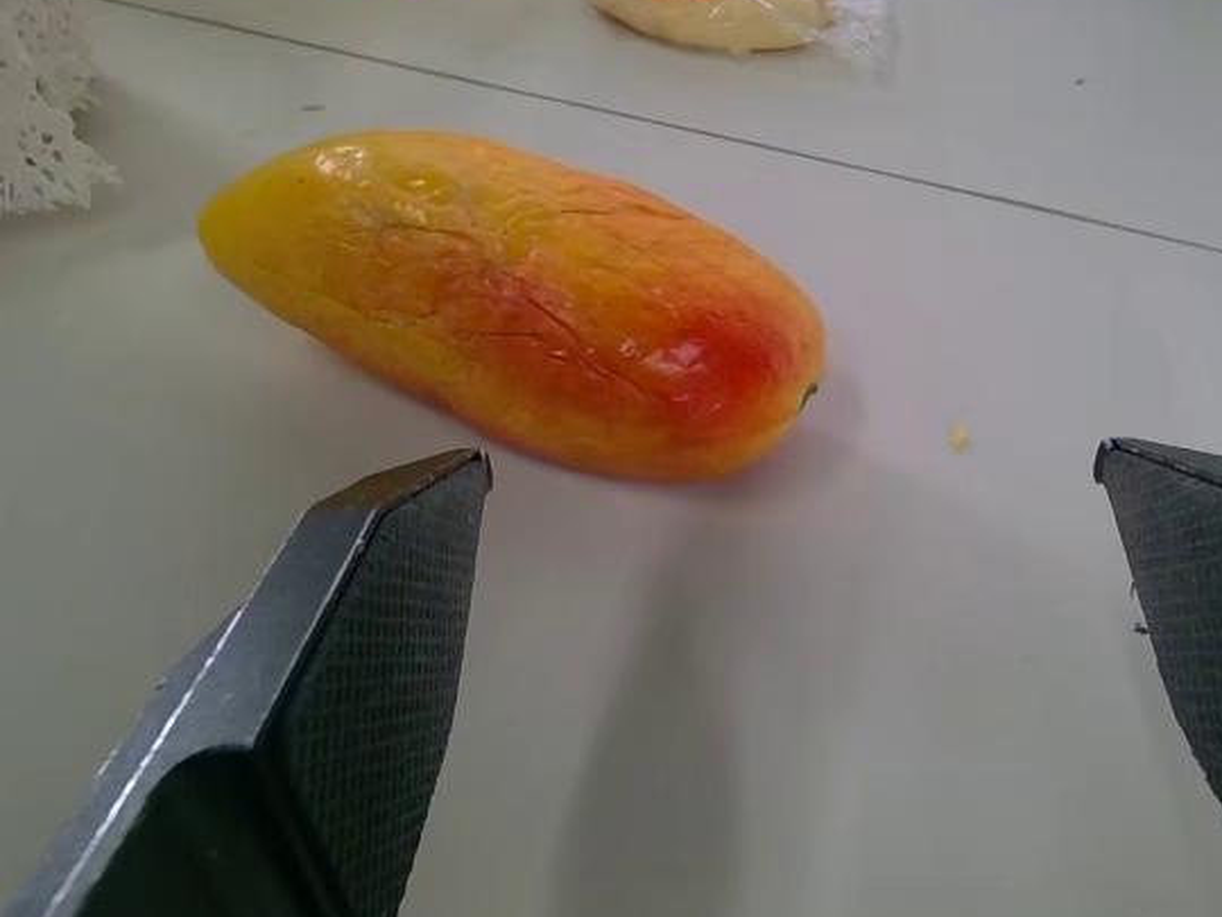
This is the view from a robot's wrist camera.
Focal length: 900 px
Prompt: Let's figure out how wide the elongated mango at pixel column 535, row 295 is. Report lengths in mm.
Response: 48 mm

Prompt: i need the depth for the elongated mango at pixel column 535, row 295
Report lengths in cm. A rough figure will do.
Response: 14 cm

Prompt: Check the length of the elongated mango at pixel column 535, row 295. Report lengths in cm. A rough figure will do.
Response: 10 cm

